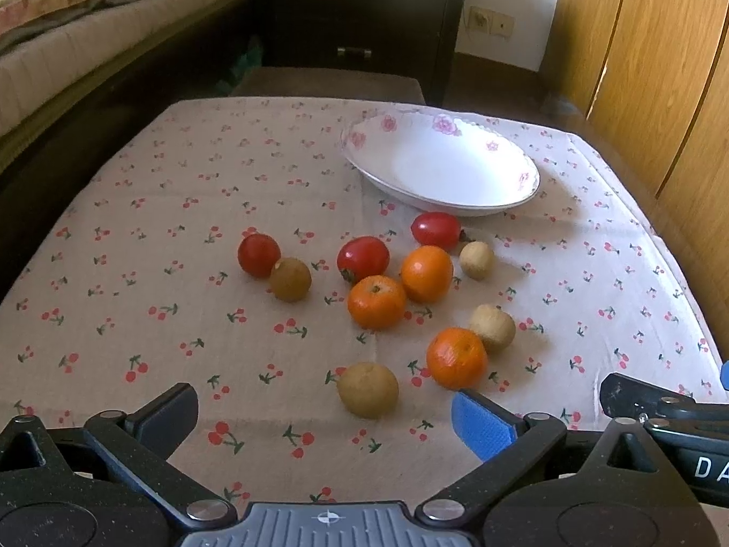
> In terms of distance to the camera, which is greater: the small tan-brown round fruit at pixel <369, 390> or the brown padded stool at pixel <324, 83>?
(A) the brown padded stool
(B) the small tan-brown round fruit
A
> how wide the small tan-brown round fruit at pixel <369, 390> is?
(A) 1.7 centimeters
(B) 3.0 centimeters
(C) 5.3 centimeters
B
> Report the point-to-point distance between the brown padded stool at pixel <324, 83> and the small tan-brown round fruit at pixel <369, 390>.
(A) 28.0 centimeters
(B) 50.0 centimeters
B
